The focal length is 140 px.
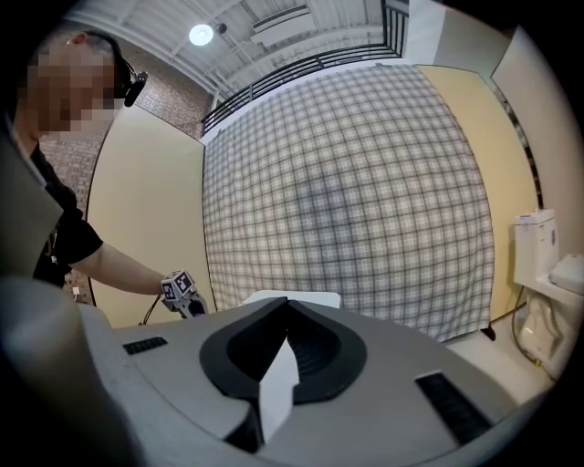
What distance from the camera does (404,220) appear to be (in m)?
0.512

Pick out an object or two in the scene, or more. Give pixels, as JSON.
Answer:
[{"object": "lid", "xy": [293, 297]}]

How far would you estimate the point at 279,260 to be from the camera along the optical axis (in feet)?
2.446

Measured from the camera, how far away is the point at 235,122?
93.1cm

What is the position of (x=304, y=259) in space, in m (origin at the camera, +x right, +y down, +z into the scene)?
(0.060, 0.144, 0.687)

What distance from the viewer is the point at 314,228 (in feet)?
2.190

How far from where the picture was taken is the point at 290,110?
0.717 m

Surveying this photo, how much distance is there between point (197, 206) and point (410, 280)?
153.8 centimetres

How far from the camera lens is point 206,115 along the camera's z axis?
2.350 m

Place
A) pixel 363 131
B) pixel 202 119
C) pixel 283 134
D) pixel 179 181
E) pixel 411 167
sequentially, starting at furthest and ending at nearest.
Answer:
pixel 202 119
pixel 179 181
pixel 283 134
pixel 363 131
pixel 411 167

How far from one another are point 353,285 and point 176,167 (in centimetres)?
149.0

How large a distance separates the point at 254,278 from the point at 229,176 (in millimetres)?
749

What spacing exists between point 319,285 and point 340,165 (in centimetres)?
60.0

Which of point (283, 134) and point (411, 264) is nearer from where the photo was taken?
point (411, 264)

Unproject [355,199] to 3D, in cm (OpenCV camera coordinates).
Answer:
(29.1, -14.7, 59.5)

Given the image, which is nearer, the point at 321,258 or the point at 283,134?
the point at 321,258

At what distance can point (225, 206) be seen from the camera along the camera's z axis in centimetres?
94.7

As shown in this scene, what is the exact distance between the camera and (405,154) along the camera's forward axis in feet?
1.636
